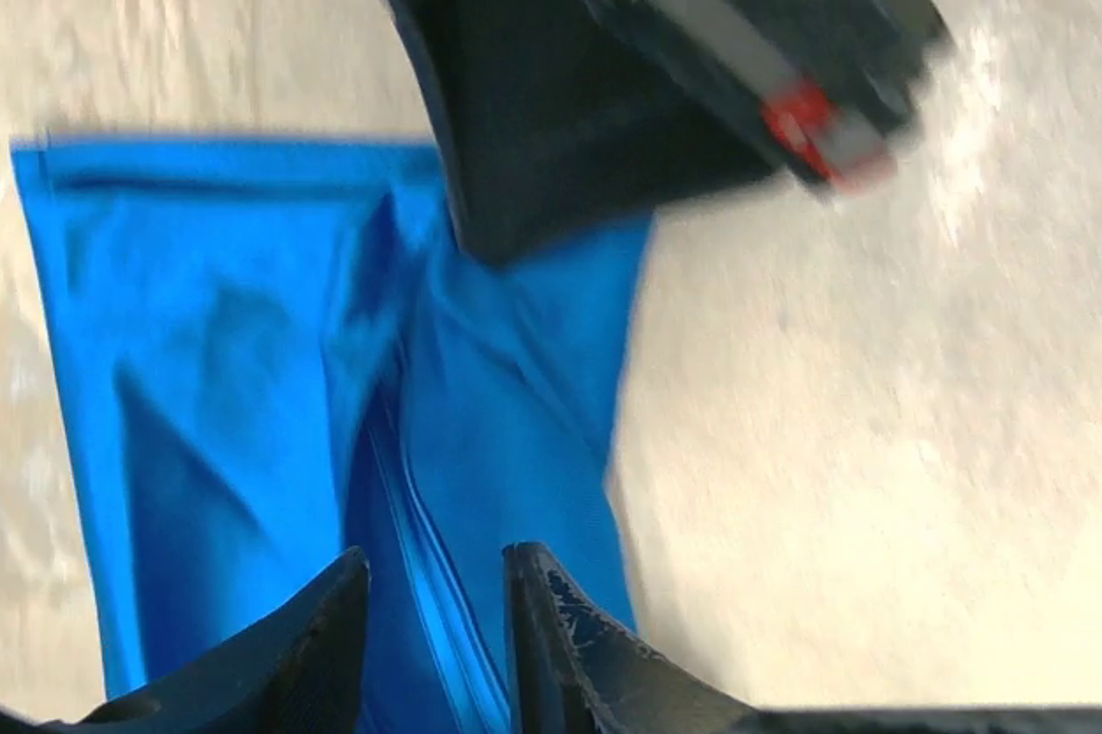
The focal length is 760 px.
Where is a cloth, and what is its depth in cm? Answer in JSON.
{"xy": [337, 391], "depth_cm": 19.6}
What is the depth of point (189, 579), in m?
0.23
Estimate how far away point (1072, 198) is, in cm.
16.2
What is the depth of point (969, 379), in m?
0.18
